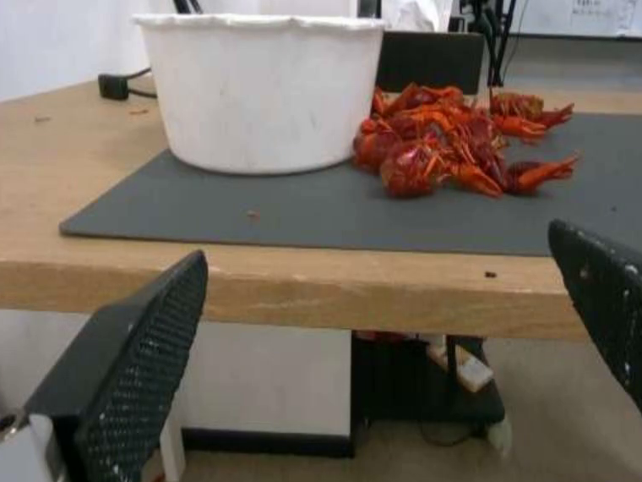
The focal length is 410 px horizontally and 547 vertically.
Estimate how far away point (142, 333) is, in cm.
8.5
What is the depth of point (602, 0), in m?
2.39
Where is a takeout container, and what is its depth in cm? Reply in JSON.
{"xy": [266, 94], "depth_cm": 30.7}
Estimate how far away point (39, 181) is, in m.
0.33
